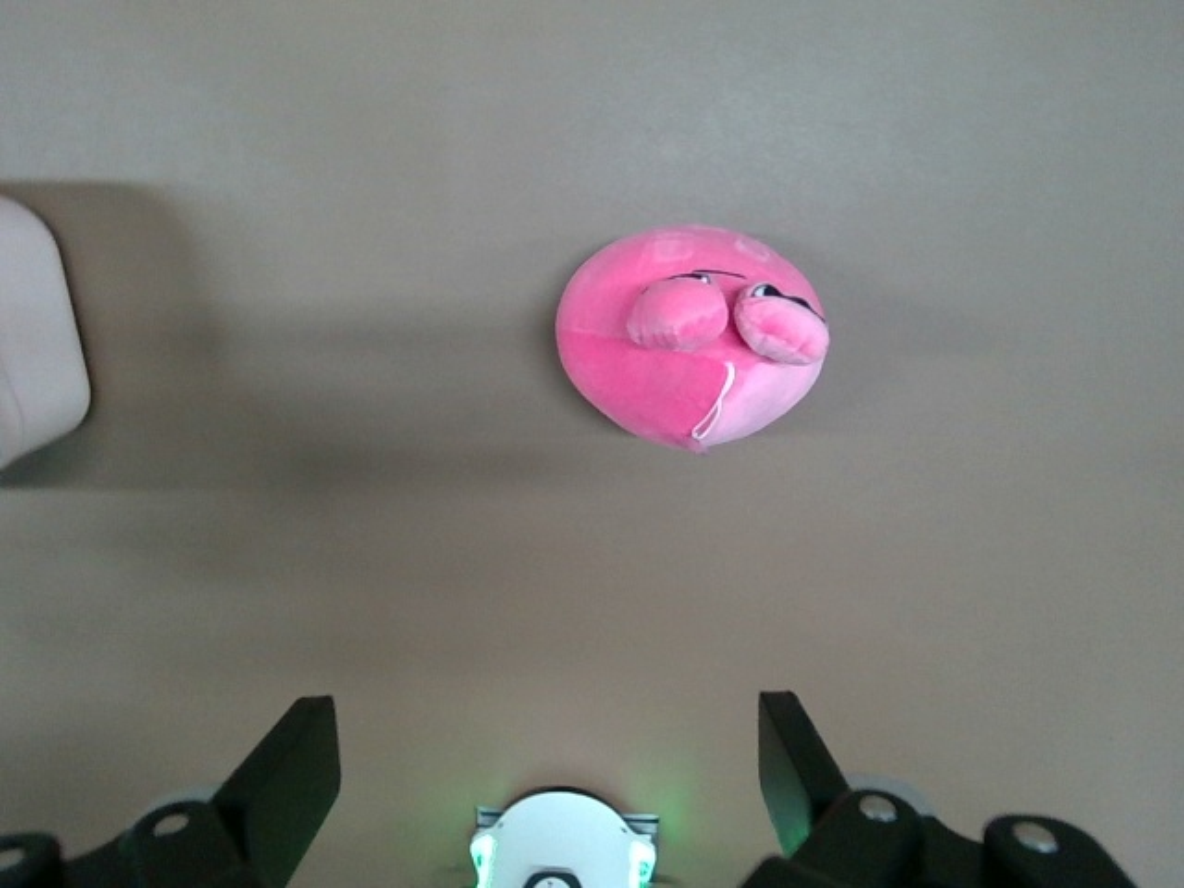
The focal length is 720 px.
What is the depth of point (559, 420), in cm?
60.4
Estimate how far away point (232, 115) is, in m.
0.541
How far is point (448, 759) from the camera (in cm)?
71.5
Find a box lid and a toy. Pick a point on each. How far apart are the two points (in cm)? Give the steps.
Box lid: at (37, 333), depth ≈ 52.6 cm
Toy: at (690, 361), depth ≈ 43.7 cm
Gap in the image plane ≈ 47.3 cm
Depth gap = 52.6 - 43.7 = 8.9 cm
Straight-line distance = √(gap in the image plane² + depth gap²) = √(47.3² + 8.9²) = 48.1 cm
